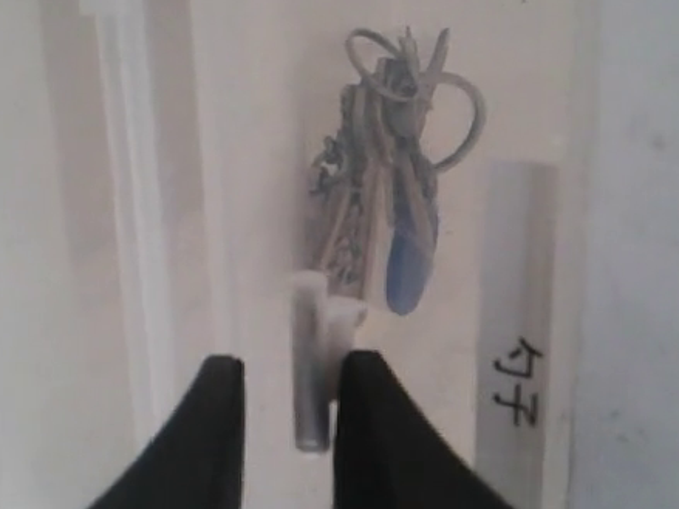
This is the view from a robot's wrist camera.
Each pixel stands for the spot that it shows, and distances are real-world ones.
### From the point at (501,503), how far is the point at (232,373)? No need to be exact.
Roughly 4 cm.

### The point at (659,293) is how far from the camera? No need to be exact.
Approximately 10 cm.

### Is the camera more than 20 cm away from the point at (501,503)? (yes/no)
no

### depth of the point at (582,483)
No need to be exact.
The point at (582,483) sits about 11 cm away.

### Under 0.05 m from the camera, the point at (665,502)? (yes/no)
no

